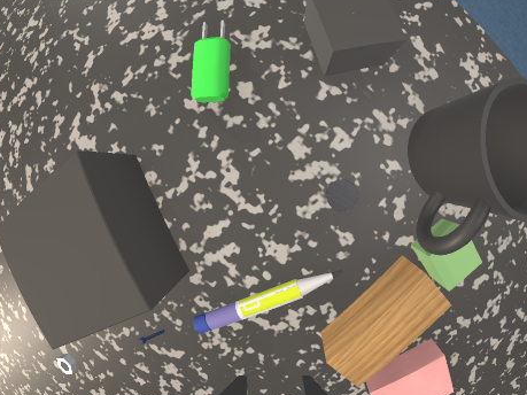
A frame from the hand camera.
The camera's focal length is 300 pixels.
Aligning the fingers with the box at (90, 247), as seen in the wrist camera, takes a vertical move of 4.8 centimeters up.
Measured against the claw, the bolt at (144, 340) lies left.
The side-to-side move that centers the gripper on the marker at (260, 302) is 1.1 centimeters to the left.
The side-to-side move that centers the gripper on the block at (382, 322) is 6.6 centimeters to the right.
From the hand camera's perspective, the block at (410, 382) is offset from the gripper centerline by 6.6 centimeters down.
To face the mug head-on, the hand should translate 15.8 centimeters to the right and 10.6 centimeters up.
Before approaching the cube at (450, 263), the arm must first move 11.4 centimeters to the right and 3.3 centimeters up.
